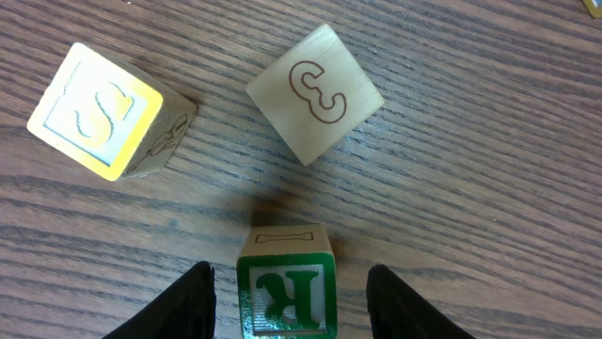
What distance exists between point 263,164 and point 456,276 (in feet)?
0.30

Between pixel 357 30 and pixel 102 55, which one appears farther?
pixel 357 30

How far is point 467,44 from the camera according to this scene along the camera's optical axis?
0.12 meters

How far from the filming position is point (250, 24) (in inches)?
4.49

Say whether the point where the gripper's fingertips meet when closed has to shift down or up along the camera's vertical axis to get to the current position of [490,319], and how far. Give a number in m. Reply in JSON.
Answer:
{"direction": "down", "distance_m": 0.029}

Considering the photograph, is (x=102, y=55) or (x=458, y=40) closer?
(x=102, y=55)

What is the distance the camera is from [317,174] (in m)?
0.12

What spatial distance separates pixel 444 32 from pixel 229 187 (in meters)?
0.10

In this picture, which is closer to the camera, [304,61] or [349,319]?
[304,61]

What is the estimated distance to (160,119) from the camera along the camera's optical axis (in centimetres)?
9.0

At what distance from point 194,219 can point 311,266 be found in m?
0.06

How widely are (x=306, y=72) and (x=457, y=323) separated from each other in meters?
0.12

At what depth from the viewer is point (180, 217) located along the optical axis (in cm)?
12.1

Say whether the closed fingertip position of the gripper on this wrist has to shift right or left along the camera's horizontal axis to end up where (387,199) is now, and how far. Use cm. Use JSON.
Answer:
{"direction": "right", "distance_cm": 3.6}

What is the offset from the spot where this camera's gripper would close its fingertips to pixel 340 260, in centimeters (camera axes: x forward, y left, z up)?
(2.9, -1.7, -0.3)

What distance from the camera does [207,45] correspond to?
4.51 inches

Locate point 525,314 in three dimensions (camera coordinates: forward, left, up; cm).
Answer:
(12.7, -9.6, -6.2)

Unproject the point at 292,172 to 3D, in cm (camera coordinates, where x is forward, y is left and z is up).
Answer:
(12.0, 0.2, -0.2)

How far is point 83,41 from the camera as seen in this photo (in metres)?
0.11

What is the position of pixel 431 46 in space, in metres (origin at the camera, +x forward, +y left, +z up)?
(0.116, -0.051, 0.046)

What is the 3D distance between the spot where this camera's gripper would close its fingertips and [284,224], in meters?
0.03

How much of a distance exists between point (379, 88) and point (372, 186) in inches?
1.50

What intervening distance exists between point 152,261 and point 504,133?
149 millimetres

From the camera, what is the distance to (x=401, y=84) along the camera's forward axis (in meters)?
0.12

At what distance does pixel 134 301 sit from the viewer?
0.12 meters
